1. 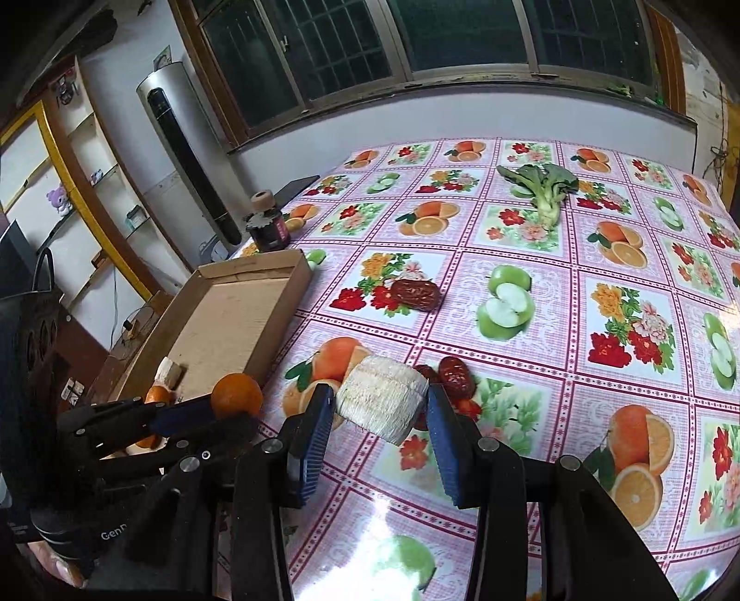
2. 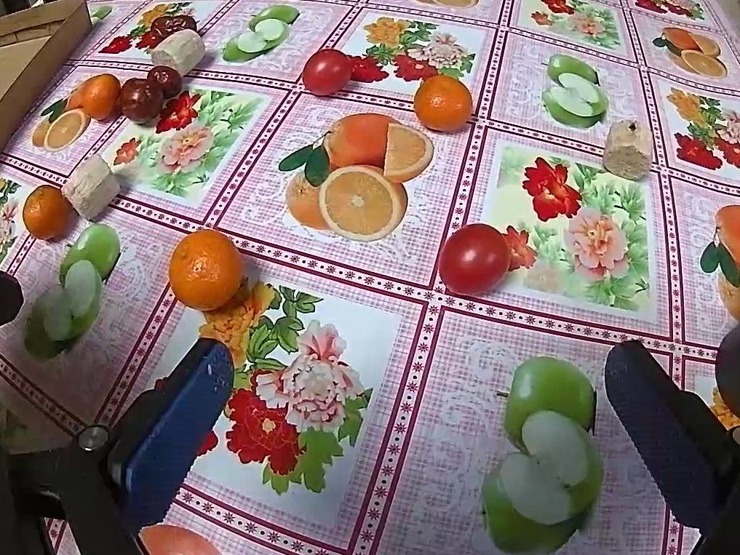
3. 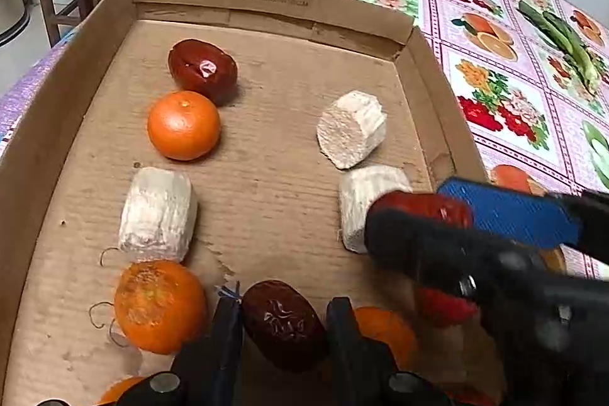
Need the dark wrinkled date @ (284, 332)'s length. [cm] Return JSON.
{"value_cm": 3.3}
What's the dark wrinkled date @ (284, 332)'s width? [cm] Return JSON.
{"value_cm": 2.2}
